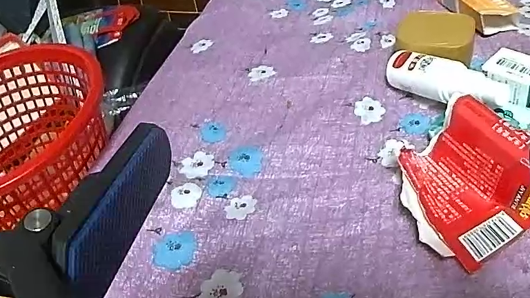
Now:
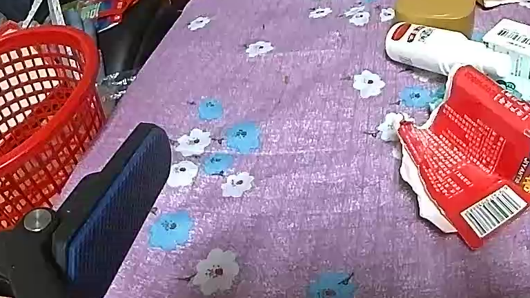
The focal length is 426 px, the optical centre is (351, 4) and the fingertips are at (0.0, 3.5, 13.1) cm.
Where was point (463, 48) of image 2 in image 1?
[462, 77]
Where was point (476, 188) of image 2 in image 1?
[474, 214]
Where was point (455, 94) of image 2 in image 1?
[455, 122]
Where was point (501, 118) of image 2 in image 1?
[499, 147]
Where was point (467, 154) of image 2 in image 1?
[466, 180]
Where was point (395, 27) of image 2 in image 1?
[395, 55]
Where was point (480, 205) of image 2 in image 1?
[477, 230]
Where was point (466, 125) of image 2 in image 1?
[464, 152]
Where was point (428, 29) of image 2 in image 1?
[428, 57]
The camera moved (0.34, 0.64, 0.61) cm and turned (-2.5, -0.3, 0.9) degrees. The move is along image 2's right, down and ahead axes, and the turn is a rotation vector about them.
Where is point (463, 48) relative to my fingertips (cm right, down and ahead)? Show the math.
Match in image 1: (462, 77)
Lens distortion: small
Without the rotation = (462, 77) rotated by (2.5, 0.3, -0.9) degrees = (465, 56)
Parallax in y = 56 - 48 = 8 px, too small to triangulate
Depth by eye ≈ 26.1 cm
Right of the camera ≈ 7.1 cm
Down from the camera ≈ 2.8 cm
Offset = (right, down, depth) - fingertips = (7.1, 2.8, 26.1) - (0.0, 3.5, 13.1) = (7.1, -0.7, 13.0) cm
Would closing now pinch that exact spot? no
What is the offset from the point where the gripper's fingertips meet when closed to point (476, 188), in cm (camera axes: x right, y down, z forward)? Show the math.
Match in image 1: (474, 214)
Lens distortion: too large to triangulate
Depth by eye ≈ 19.6 cm
Right of the camera ≈ 6.4 cm
Down from the camera ≈ 9.4 cm
Offset = (right, down, depth) - fingertips = (6.4, 9.4, 19.6) - (0.0, 3.5, 13.1) = (6.4, 5.9, 6.5) cm
Would closing now pinch that exact spot? no
